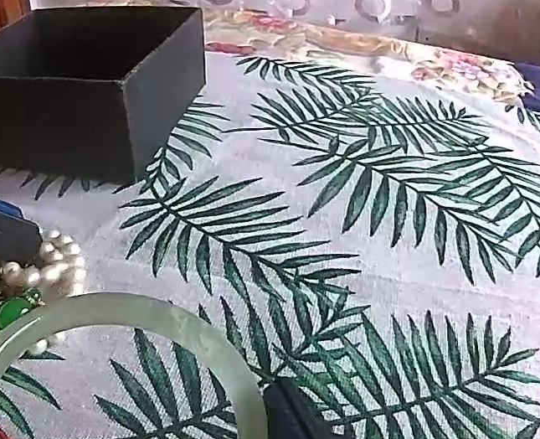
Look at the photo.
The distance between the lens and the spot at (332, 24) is 207 cm.
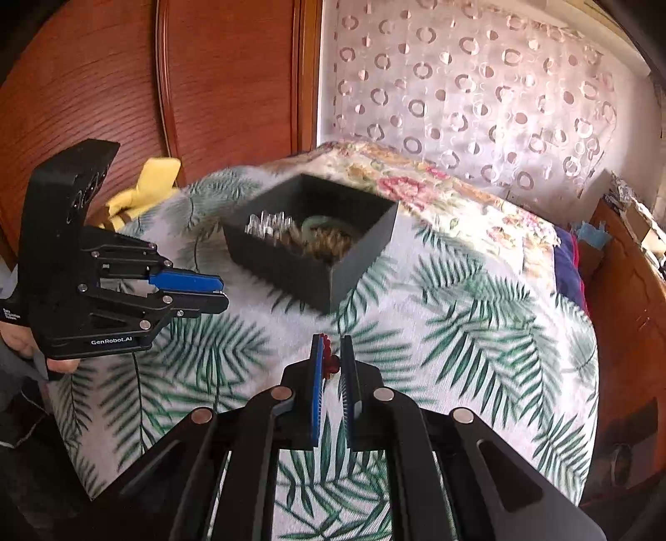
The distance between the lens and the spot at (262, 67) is 82 cm.
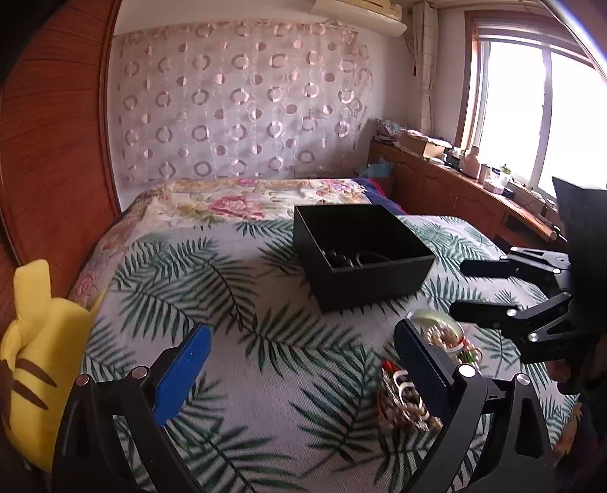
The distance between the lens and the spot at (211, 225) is 35 cm.
